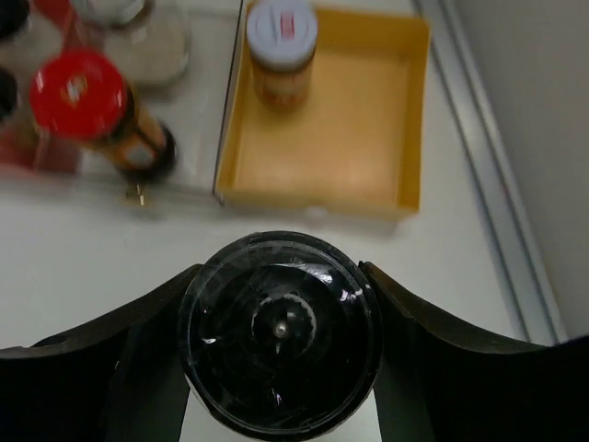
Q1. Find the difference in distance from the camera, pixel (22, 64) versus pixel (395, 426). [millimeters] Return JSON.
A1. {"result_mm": 244}

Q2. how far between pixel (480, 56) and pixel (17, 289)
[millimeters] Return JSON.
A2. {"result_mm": 557}

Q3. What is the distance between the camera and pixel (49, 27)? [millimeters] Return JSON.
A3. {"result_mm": 337}

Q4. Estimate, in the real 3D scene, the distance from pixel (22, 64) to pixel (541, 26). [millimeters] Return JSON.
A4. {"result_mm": 494}

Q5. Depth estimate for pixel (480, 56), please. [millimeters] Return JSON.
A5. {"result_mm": 415}

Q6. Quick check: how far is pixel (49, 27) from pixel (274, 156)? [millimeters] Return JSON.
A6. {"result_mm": 242}

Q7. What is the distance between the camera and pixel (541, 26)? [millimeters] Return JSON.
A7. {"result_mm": 344}

